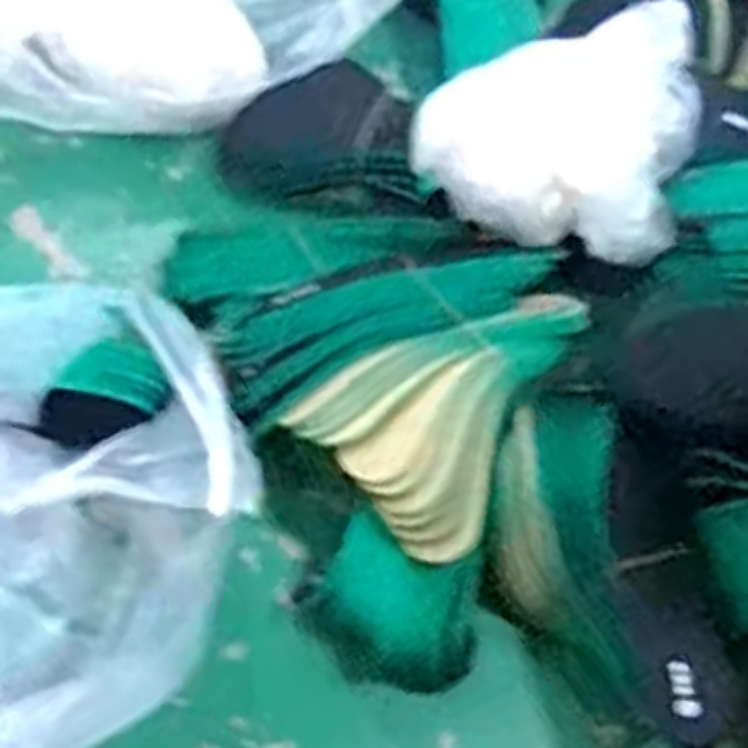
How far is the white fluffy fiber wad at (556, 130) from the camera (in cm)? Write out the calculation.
Endpoints: (408, 136), (699, 134)
Actual size ~ 23.7 cm
Size in pixels = sqrt((699 - 408)**2 + (136 - 134)**2) = 291 px
Focal length ~ 1150 px
Distance = focal length * actual size / size in pixels = 1150 * 23.7 / 291 = 93.7 cm
